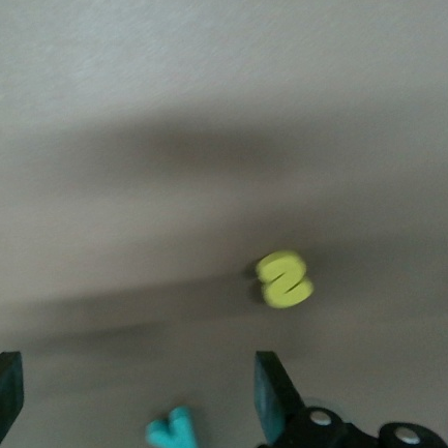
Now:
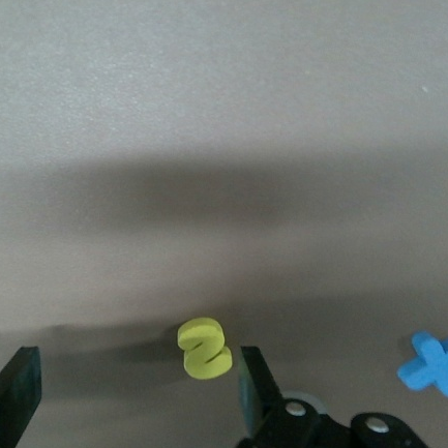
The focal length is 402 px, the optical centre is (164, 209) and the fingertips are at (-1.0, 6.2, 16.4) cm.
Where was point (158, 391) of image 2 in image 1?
[240, 322]
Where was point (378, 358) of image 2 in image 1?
[446, 280]
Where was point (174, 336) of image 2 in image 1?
[253, 271]
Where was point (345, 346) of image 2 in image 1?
[415, 271]
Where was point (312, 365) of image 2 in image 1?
[386, 290]
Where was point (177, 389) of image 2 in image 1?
[256, 321]
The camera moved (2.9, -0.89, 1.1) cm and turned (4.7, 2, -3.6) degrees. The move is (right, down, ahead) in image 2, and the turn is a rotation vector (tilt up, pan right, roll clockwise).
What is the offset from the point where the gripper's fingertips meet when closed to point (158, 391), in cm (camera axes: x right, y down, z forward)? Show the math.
In image 1: (240, 322)
Lens distortion: small
With the camera's turn undone = (240, 322) rotated by (-4.7, -2, 3.6) degrees = (219, 362)
Shift in x = 219 − 158 = 61 px
Pixels from centre = 219 − 164 = 55 px
Depth = (focal length × move right − pixels from centre × move ahead) ÷ shift = (402 × 2.9 − 55 × 1.1) ÷ 61 = (1165.8 − 60.5) ÷ 61 = 1105.3 ÷ 61 = 18.1 cm
Right of the camera = (x − centre x) × depth ÷ focal length = (158 − 164) × 18.1 ÷ 402 = -0.3 cm
Down from the camera = (y − centre y) × depth ÷ focal length = (391 − 209) × 18.1 ÷ 402 = 8.2 cm
From the fingertips = (right, down, depth) − fingertips = (-0.3, 8.2, 18.1) − (-1.0, 6.2, 16.4) = (0.7, 2.0, 1.7) cm
Is that point where the fingertips would close? no
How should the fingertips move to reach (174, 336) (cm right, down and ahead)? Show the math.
In image 1: (253, 271)
Lens distortion: small
With the camera's turn undone = (253, 271) rotated by (-4.7, -2, 3.6) degrees = (235, 310)
Shift in x = 235 − 174 = 61 px
Pixels from centre = 235 − 164 = 71 px
Depth = (focal length × move right − pixels from centre × move ahead) ÷ shift = (402 × 2.9 − 71 × 1.1) ÷ 61 = (1165.8 − 78.1) ÷ 61 = 1087.7 ÷ 61 = 17.8 cm
Right of the camera = (x − centre x) × depth ÷ focal length = (174 − 164) × 17.8 ÷ 402 = 0.4 cm
Down from the camera = (y − centre y) × depth ÷ focal length = (336 − 209) × 17.8 ÷ 402 = 5.6 cm
From the fingertips = (right, down, depth) − fingertips = (0.4, 5.6, 17.8) − (-1.0, 6.2, 16.4) = (1.4, -0.6, 1.4) cm
Is that point where the fingertips would close? no
